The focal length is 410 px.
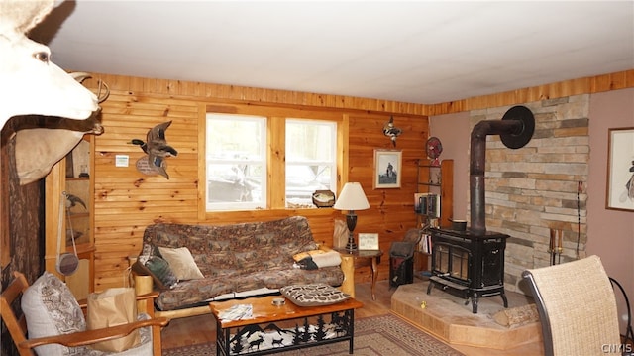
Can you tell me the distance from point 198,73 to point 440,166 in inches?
131

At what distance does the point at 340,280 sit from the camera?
427cm

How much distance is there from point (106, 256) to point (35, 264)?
114 centimetres

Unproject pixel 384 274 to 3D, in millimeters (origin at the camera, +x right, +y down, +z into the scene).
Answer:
(924, 1309, 5609)

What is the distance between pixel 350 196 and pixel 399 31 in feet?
7.99

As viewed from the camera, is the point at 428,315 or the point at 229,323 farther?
the point at 428,315

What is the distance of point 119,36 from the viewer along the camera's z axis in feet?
9.35

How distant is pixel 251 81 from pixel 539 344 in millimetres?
3688

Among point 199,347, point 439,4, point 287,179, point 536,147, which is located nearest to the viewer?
point 439,4

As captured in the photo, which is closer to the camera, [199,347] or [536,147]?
[199,347]

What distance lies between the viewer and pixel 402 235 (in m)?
5.79

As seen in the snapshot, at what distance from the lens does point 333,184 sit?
5.51m

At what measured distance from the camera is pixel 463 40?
2.82m

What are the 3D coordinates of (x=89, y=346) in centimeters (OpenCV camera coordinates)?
(-138, 102, 250)

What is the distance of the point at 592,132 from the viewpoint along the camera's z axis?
392cm

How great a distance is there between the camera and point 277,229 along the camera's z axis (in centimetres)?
466

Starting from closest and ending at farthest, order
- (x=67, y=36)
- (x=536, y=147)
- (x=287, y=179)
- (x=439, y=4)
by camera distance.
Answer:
(x=439, y=4) → (x=67, y=36) → (x=536, y=147) → (x=287, y=179)

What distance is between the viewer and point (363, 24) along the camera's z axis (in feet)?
8.34

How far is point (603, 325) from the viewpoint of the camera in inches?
73.0

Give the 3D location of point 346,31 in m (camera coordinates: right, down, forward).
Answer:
(0.19, -0.95, 2.67)

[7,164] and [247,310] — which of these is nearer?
[7,164]

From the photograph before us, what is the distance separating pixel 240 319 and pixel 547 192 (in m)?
3.39

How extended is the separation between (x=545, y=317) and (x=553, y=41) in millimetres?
2019
